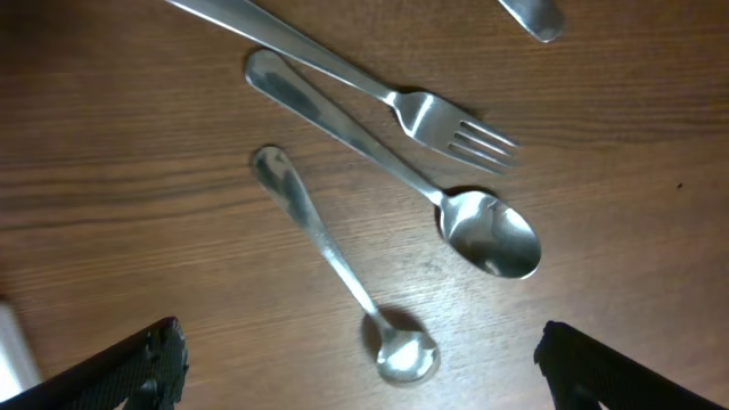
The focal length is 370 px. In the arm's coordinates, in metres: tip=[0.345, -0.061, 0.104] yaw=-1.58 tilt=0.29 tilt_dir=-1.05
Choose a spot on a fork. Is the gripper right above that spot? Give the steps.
Fork: at (436, 123)
Spot straight below the gripper: (309, 211)
Error right in the picture: about 0.070 m
Error up in the picture: about 0.047 m
Picture right, in the arm's axes = (cos(yaw), sin(yaw)) = (cos(-1.58), sin(-1.58)) = (-0.009, -1.000)
Picture up, in the arm's axes = (-sin(yaw), cos(yaw)) = (1.000, -0.009)
Move = error right * picture right + error up * picture up = 0.070 * (-0.009, -1.000) + 0.047 * (1.000, -0.009) = (0.046, -0.070) m
New position = tip + move = (0.345, -0.061) + (0.046, -0.070) = (0.391, -0.131) m
Distance to move = sqrt(0.046^2 + (-0.070)^2) = 0.084 m
Lined up (within 0.02 m)? 0.084 >= 0.02, so no
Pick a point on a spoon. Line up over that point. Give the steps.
Spoon: at (486, 231)
Spot straight below the gripper: (309, 211)
Error right in the picture: about 0.107 m
Error up in the picture: about -0.018 m
Picture right, in the arm's axes = (cos(yaw), sin(yaw)) = (cos(-1.58), sin(-1.58)) = (-0.009, -1.000)
Picture up, in the arm's axes = (-sin(yaw), cos(yaw)) = (1.000, -0.009)
Move = error right * picture right + error up * picture up = 0.107 * (-0.009, -1.000) + (-0.018) * (1.000, -0.009) = (-0.019, -0.107) m
New position = tip + move = (0.345, -0.061) + (-0.019, -0.107) = (0.326, -0.168) m
Distance to move = sqrt((-0.019)^2 + (-0.107)^2) = 0.109 m
Lined up to begin with (within 0.02 m)? 0.109 >= 0.02, so no
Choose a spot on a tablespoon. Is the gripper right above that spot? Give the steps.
Tablespoon: at (408, 357)
Spot straight below the gripper: (309, 211)
Error right in the picture: about 0.061 m
Error up in the picture: about -0.103 m
Picture right, in the arm's axes = (cos(yaw), sin(yaw)) = (cos(-1.58), sin(-1.58)) = (-0.009, -1.000)
Picture up, in the arm's axes = (-sin(yaw), cos(yaw)) = (1.000, -0.009)
Move = error right * picture right + error up * picture up = 0.061 * (-0.009, -1.000) + (-0.103) * (1.000, -0.009) = (-0.104, -0.060) m
New position = tip + move = (0.345, -0.061) + (-0.104, -0.060) = (0.241, -0.121) m
Distance to move = sqrt((-0.104)^2 + (-0.060)^2) = 0.120 m
Lined up (within 0.02 m)? 0.120 >= 0.02, so no
